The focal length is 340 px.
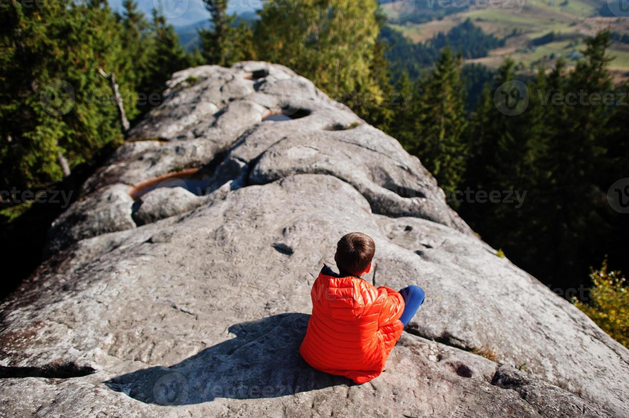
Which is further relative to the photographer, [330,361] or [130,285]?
[130,285]

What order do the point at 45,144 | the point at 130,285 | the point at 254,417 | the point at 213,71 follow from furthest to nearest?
the point at 213,71 → the point at 45,144 → the point at 130,285 → the point at 254,417

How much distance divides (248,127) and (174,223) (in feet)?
23.7

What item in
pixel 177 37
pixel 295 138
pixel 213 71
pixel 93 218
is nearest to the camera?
pixel 93 218

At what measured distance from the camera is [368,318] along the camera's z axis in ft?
14.8

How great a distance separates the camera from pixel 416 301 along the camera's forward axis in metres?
5.53

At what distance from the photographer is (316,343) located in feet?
16.0

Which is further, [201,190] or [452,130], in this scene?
[452,130]

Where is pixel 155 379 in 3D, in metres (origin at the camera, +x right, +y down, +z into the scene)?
(-2.39, 2.56, 5.16)

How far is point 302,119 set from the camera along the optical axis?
1545 cm

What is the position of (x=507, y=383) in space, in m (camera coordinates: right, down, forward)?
(2.94, 2.66, 5.24)

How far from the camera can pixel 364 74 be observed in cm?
3612

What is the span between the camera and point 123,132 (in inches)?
1099

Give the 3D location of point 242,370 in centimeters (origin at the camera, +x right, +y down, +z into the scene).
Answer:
(-110, 247, 526)

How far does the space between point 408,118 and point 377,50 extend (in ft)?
40.3

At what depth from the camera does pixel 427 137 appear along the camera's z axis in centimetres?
3812

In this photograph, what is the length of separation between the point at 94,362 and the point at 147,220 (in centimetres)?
567

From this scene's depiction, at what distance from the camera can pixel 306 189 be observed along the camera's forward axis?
1037 cm

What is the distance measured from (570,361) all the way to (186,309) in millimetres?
7179

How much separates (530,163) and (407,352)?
34.7 metres

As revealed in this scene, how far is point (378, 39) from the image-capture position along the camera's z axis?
48281 millimetres

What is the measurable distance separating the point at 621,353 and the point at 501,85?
41.4 metres

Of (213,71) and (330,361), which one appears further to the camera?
(213,71)
